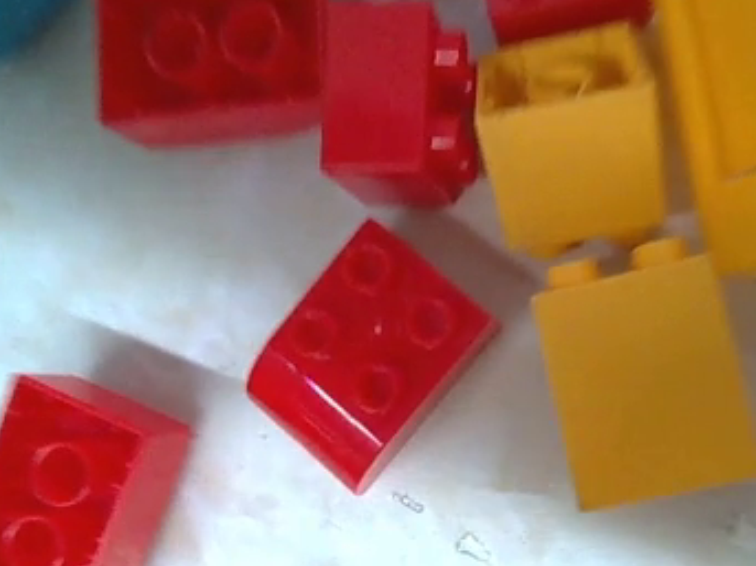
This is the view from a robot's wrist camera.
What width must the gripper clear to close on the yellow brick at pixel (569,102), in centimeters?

3.1 cm

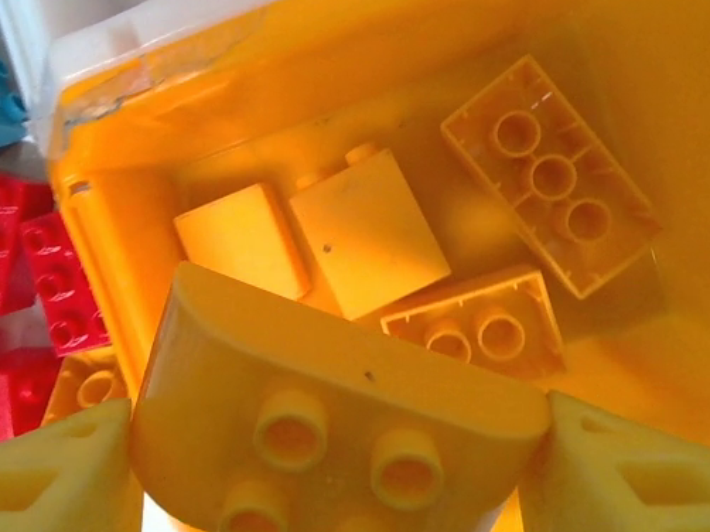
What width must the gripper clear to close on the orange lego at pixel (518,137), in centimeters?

3.1 cm

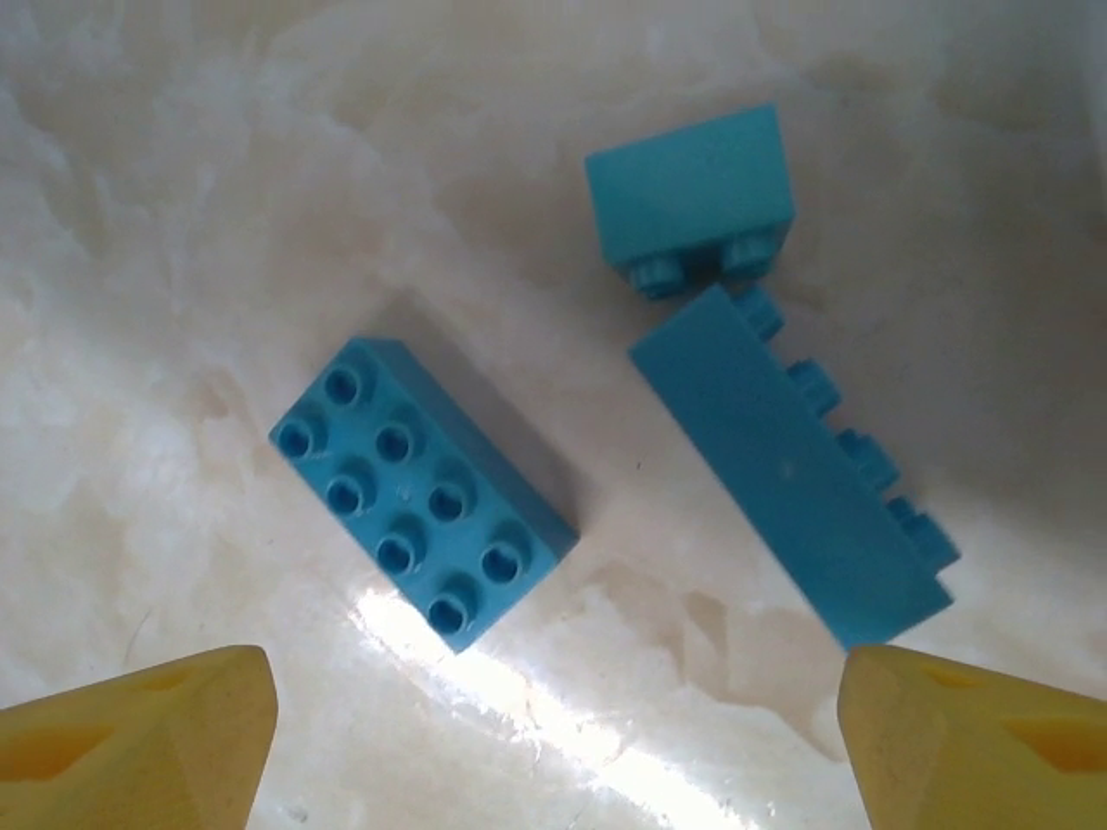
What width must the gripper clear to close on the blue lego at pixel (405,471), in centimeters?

3.4 cm

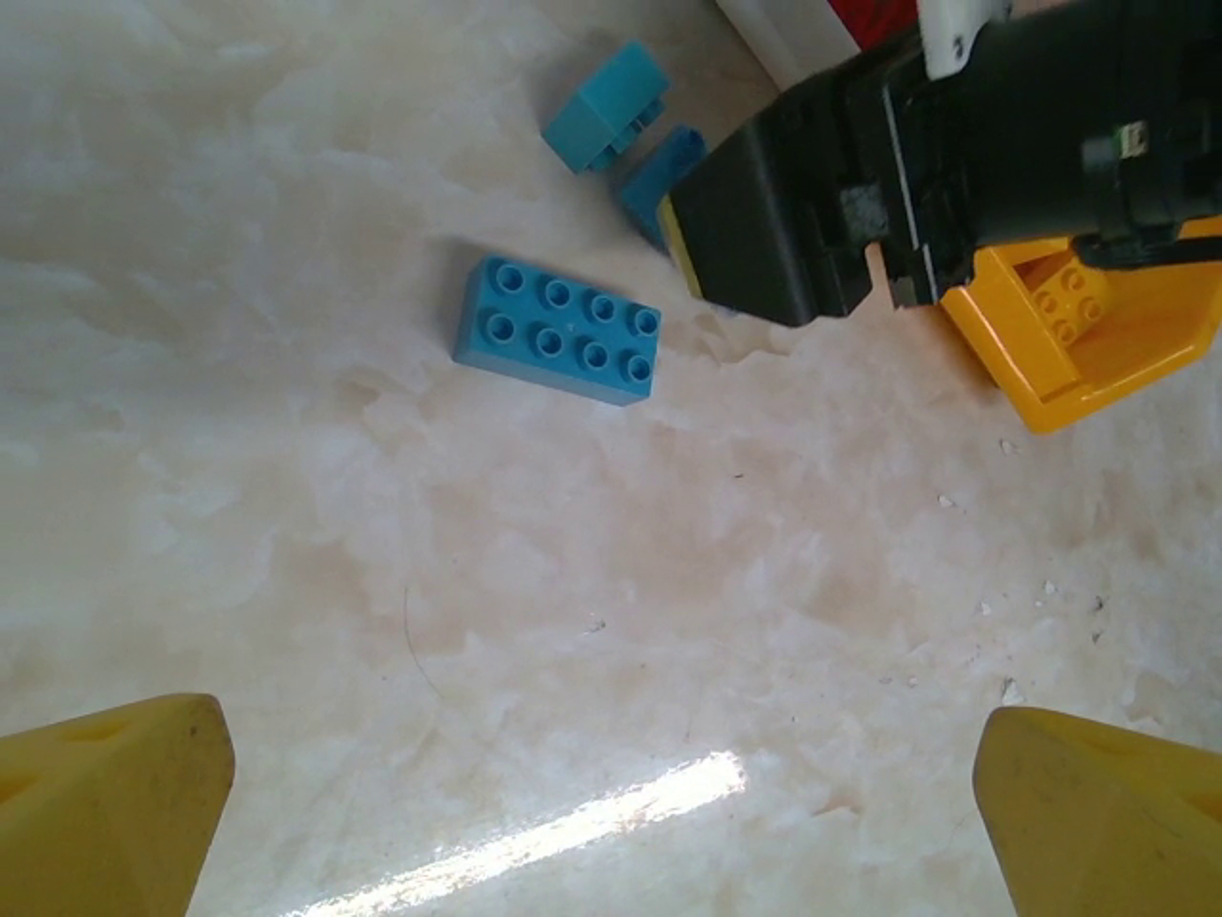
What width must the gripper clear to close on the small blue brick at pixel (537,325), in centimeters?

3.5 cm

